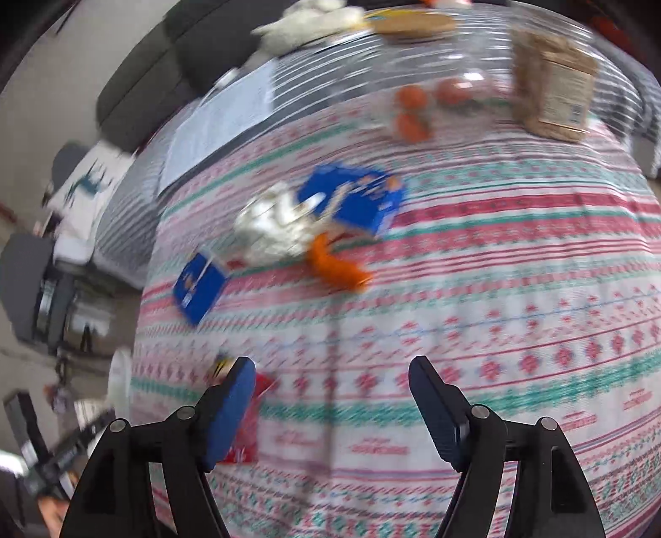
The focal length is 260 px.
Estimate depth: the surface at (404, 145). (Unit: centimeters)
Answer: 24.3 centimeters
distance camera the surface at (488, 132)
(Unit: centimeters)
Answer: 20.8 centimeters
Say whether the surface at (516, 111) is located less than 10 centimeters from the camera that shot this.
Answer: no
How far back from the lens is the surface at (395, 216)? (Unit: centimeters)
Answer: 21.1 centimeters
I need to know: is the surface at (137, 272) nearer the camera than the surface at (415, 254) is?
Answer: no
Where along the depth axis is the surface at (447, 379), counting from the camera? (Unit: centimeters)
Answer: 14.4 centimeters
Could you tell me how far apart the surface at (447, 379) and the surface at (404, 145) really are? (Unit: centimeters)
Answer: 22.4 centimeters
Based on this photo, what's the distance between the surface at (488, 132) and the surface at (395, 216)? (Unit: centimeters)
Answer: 15.0 centimeters
